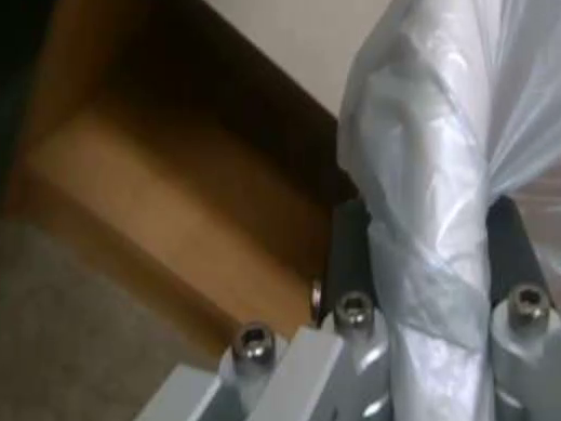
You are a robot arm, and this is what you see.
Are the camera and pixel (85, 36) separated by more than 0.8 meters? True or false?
False.
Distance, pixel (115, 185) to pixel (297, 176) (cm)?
Close to 24.5 centimeters.
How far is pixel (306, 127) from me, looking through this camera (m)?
0.785 meters.
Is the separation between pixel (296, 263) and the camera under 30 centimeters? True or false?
False.
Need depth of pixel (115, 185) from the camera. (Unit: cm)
Close to 57.9 centimeters.
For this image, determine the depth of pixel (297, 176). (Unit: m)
Depth: 0.731 meters.
